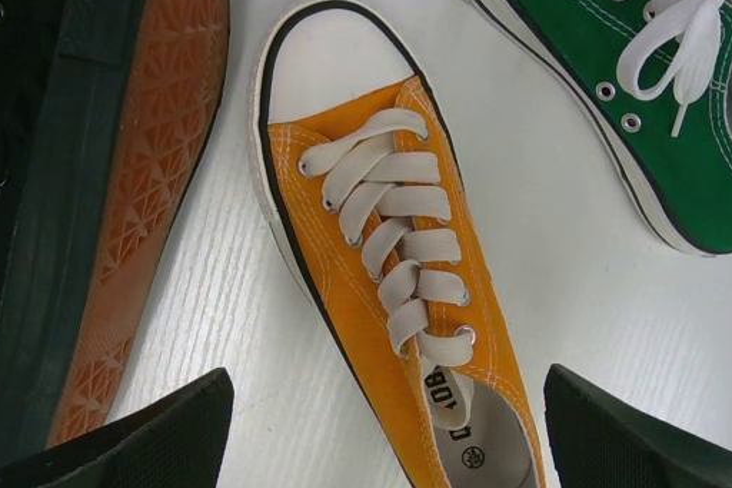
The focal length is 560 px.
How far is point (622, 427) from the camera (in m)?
0.099
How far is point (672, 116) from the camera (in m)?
0.230
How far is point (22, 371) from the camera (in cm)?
19.4
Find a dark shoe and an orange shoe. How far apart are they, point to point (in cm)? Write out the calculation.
Dark shoe: at (59, 176), depth ≈ 17.3 cm
Orange shoe: at (360, 191), depth ≈ 22.0 cm
Offset in the image plane ≈ 9.2 cm
Depth offset = 22.0 - 17.3 = 4.7 cm
Total distance = √(offset in the image plane² + depth offset²) = √(9.2² + 4.7²) = 10.3 cm
